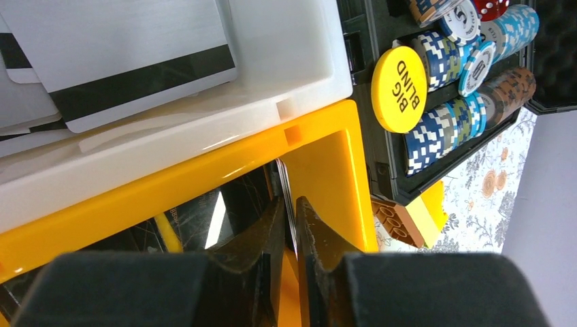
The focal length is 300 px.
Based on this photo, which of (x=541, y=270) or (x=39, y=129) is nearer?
(x=39, y=129)

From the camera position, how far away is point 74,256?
0.111ft

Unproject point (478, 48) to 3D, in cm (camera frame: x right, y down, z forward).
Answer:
(12.7, -8.0, 19.8)

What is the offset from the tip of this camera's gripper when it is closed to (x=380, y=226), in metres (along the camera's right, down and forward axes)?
(0.085, 0.038, 0.126)

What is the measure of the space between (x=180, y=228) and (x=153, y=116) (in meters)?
0.063

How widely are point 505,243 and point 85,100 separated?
0.584 metres

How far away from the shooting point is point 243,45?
0.158 m

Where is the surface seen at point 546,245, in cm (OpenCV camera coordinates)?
(38.7, 11.9, 44.1)

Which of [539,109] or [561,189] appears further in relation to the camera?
[561,189]

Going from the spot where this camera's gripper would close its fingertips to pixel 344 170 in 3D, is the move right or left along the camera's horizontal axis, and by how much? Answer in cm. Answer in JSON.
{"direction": "right", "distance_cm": 2.4}

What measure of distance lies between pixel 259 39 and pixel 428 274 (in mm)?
137

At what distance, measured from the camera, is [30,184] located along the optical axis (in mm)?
68

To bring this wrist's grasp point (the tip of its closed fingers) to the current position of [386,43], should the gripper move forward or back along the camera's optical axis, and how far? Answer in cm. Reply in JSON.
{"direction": "forward", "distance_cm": 1.9}

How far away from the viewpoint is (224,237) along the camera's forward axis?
0.178 meters

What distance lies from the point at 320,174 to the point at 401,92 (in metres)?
0.076

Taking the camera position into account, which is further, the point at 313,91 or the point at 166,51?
the point at 166,51

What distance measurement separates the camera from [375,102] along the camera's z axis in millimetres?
163

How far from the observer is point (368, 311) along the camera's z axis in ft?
0.101

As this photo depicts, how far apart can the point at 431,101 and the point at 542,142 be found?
0.409 metres

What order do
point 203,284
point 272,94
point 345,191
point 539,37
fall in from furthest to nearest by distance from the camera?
point 539,37 > point 345,191 > point 272,94 > point 203,284

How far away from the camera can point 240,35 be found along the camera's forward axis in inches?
6.18

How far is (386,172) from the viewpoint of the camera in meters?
0.191

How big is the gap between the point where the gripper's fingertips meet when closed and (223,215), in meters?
0.049

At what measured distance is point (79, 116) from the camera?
0.126m

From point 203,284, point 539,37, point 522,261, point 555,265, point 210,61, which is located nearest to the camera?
point 203,284

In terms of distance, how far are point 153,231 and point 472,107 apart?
0.233 meters

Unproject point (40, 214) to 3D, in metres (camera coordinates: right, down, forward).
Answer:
(-0.061, 0.012, 0.070)
